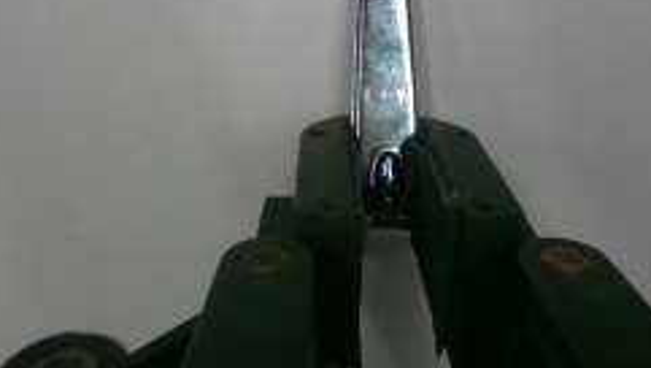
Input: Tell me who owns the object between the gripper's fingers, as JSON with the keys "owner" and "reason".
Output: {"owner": null, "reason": "The photo doesn't show who owns the object."}
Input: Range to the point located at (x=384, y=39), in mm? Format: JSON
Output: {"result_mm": 100}
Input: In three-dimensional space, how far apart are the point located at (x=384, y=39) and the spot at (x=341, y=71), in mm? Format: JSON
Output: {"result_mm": 13}
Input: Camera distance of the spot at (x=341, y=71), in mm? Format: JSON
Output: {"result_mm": 110}
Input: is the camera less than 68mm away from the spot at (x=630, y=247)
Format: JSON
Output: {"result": false}
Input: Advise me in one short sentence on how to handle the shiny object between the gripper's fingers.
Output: Hold it firmly by its sides, since its smooth, shiny surface could slip.
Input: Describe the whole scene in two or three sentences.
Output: A dark robot gripper reaches in from the bottom of the photo, with a shiny, silver-coloured metal object between its fingers. The object is narrow and extends out of the top of the view. The background is a plain, pale grey surface.
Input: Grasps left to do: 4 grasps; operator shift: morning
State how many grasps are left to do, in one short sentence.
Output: There are 4 grasps left to do.
